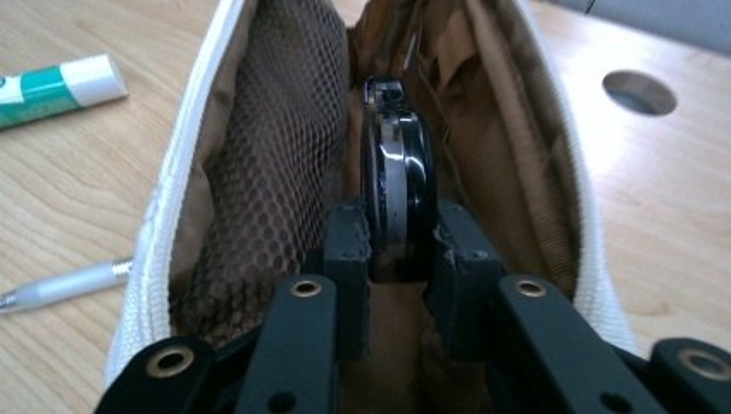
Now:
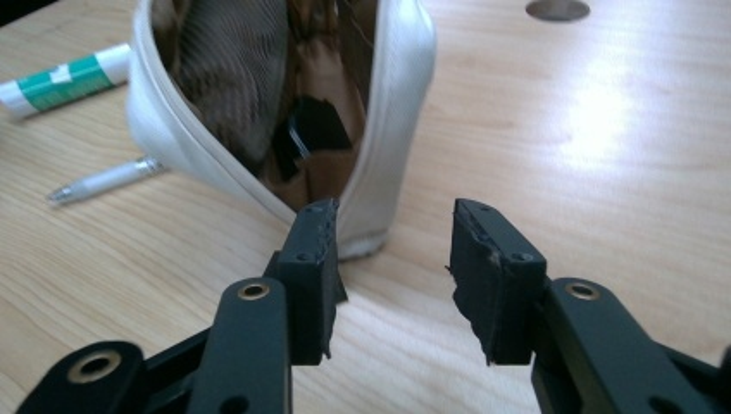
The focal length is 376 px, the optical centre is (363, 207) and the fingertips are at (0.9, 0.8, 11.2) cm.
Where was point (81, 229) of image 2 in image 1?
[26, 364]
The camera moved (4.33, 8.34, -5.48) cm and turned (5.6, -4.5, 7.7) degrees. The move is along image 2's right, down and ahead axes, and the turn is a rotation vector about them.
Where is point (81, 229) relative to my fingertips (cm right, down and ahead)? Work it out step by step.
Match in image 1: (26, 364)
Lens distortion: small
With the camera's turn undone = (26, 364) rotated by (-5.6, 4.5, -7.7) degrees = (86, 440)
Disparity in y = 440 - 229 = 211 px
Pixels from centre = 440 - 207 = 233 px
Depth = (focal length * move down - pixels from centre * move ahead) / disparity = (376 * 8.34 - 233 * (-5.48)) / 211 = (3135.84 - (-1276.84)) / 211 = 4412.68 / 211 = 20.9 cm
Right of the camera ≈ -15.9 cm
Down from the camera ≈ 1.2 cm
Offset = (right, down, depth) - fingertips = (-15.9, 1.2, 20.9) - (0.9, 0.8, 11.2) = (-16.8, 0.4, 9.7) cm
Between the fingers? no
